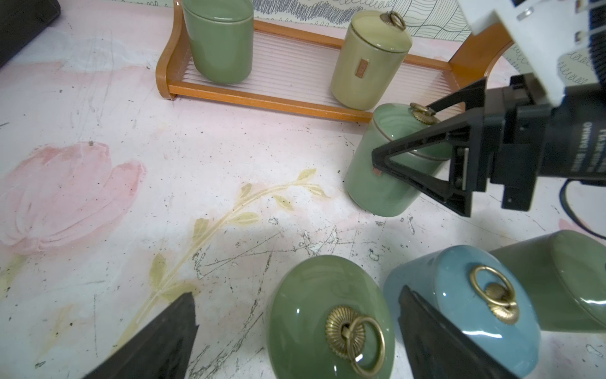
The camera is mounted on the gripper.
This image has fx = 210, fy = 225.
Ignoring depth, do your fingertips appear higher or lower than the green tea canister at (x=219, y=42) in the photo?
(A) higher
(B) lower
(B) lower
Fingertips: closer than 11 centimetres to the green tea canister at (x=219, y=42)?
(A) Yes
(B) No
(B) No
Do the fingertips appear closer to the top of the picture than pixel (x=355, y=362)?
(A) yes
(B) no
(A) yes
